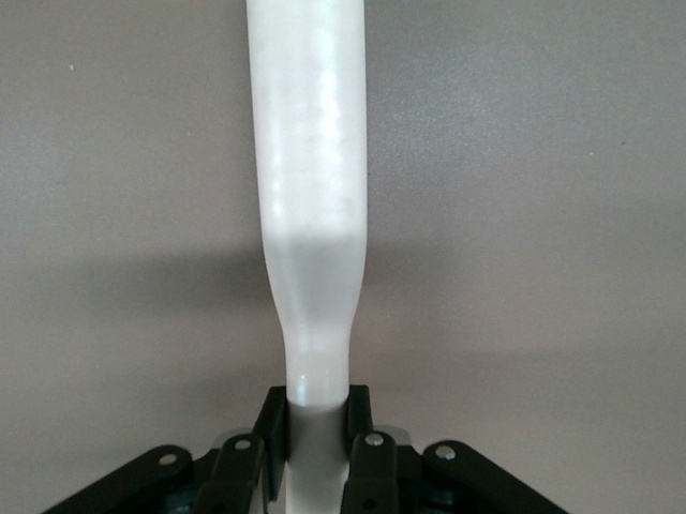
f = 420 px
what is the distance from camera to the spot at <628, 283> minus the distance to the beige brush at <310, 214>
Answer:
50 mm
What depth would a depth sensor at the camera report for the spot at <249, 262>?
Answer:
197 mm
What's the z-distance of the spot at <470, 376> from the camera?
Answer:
201 mm
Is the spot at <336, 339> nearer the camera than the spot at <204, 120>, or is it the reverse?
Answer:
the spot at <336, 339>
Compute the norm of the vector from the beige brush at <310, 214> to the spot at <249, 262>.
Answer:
67 mm
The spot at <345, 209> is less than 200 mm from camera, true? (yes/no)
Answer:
yes
